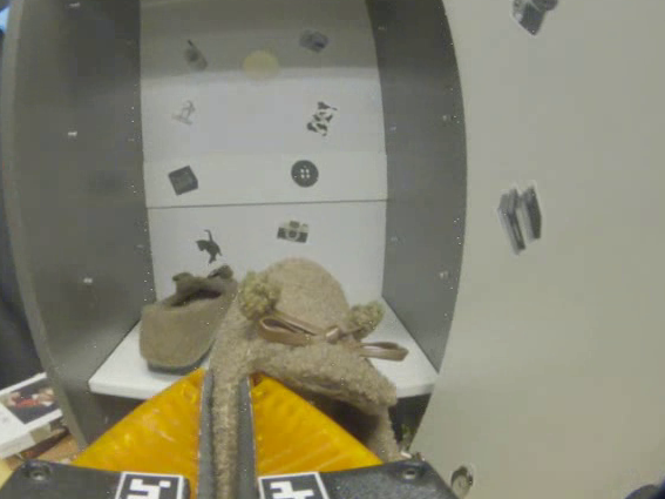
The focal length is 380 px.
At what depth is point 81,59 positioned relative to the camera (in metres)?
0.291

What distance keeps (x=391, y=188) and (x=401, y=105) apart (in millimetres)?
133

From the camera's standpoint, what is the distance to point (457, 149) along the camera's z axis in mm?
317

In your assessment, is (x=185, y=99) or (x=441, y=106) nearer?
(x=441, y=106)

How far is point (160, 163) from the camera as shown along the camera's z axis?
0.487 m

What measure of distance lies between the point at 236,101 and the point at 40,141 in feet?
0.979

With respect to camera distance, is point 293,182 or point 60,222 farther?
point 293,182

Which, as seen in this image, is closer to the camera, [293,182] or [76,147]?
[76,147]

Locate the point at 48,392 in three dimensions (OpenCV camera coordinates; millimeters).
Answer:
(-497, 331, 509)

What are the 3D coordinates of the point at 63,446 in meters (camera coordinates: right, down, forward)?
(-0.427, 0.425, 0.451)

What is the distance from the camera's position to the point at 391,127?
489 mm

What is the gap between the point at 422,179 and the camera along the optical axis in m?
0.408

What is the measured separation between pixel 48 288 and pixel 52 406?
41.9 centimetres

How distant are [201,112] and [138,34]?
0.186m

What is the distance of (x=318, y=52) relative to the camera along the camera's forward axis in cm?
48.2

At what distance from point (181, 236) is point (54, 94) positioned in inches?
12.04

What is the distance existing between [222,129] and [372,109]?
8.68 inches

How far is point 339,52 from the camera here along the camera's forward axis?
486mm

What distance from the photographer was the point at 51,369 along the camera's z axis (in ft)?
0.874

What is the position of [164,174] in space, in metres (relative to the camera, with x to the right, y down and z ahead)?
(-0.236, -0.124, 0.492)

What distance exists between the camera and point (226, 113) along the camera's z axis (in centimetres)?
48.5
